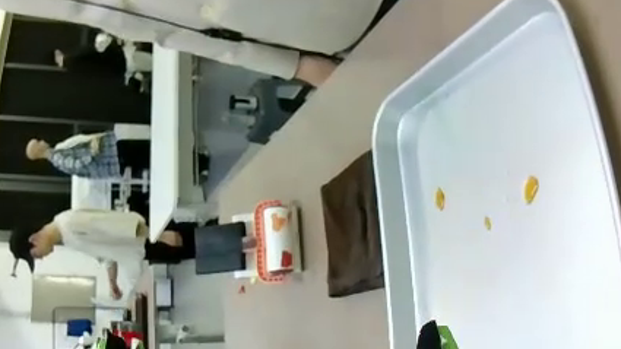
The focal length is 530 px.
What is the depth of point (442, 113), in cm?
52.8
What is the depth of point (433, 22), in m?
0.548
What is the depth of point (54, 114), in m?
5.495
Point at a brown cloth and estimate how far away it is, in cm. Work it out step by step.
Pixel: (348, 196)
Opposite edges: (346, 168), (357, 292)
Apparent size = √((357 - 346)² + (292 - 168)²) = 124 px
True size ≈ 16.4 cm
Depth = focal length · true size / apparent size = 530 · 16.4 / 124 = 70.1 cm
